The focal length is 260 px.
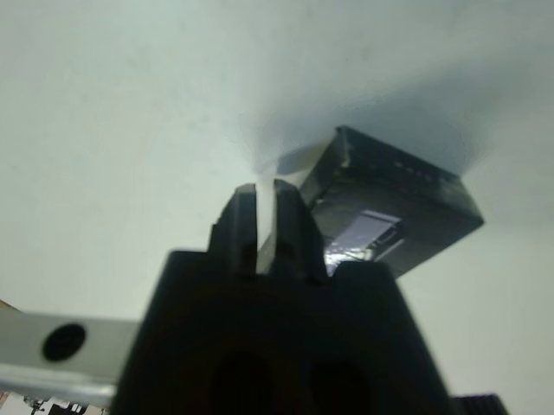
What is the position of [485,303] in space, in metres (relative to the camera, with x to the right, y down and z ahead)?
(0.132, 0.056, 0.148)

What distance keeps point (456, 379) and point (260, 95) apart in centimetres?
30.6

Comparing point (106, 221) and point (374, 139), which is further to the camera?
point (106, 221)

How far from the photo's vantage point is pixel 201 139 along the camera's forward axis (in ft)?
0.366

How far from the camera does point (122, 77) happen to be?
9.9cm

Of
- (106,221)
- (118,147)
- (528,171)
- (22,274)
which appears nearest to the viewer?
(528,171)

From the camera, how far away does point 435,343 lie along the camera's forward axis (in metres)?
0.193

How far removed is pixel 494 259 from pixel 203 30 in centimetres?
16.1

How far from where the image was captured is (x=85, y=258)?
0.717ft

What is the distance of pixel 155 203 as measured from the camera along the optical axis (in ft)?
0.486

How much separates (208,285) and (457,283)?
15.1 centimetres

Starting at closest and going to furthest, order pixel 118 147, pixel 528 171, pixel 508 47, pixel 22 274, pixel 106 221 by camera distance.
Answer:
pixel 508 47
pixel 528 171
pixel 118 147
pixel 106 221
pixel 22 274

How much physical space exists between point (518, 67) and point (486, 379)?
0.277m

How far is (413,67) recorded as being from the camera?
0.253 ft

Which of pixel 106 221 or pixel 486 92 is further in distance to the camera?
pixel 106 221

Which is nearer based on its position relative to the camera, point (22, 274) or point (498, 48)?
point (498, 48)

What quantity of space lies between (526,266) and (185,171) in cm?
17.4

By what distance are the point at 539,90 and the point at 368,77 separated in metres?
0.051

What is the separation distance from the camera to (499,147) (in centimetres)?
8.7

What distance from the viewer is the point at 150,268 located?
0.207 meters

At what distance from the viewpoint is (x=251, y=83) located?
91mm

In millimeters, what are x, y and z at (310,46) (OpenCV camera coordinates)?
(15, -51, 79)

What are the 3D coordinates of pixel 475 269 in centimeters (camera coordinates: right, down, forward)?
(11.0, 3.1, 13.0)
